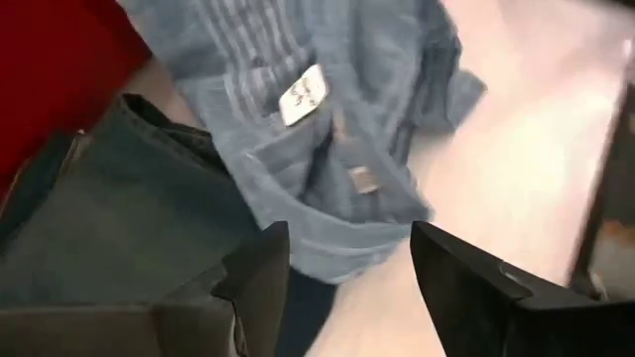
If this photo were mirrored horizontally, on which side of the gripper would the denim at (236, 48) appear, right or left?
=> right
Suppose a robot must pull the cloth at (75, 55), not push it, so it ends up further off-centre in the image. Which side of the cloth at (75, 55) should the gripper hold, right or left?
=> left
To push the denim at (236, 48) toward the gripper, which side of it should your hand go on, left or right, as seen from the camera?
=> left
